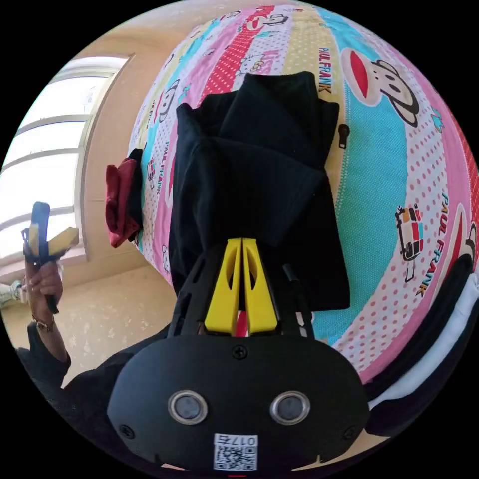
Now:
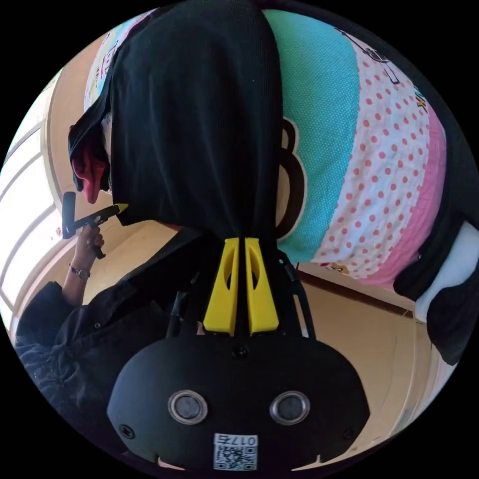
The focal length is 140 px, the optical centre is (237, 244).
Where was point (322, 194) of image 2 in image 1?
hidden
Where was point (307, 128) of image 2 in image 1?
[321, 318]
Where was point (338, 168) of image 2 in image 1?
[329, 341]
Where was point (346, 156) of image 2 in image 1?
[337, 336]
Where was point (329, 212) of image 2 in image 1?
hidden
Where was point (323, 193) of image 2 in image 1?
hidden
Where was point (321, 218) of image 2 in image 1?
hidden
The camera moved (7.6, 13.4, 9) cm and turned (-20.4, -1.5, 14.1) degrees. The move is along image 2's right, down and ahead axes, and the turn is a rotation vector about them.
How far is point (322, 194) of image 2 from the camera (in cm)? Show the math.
Match in image 1: hidden, so can't triangulate
Estimated depth ≈ 13.9 cm
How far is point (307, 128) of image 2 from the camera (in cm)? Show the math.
Match in image 1: (321, 318)
Lens distortion: too large to triangulate
Estimated depth ≈ 10.7 cm
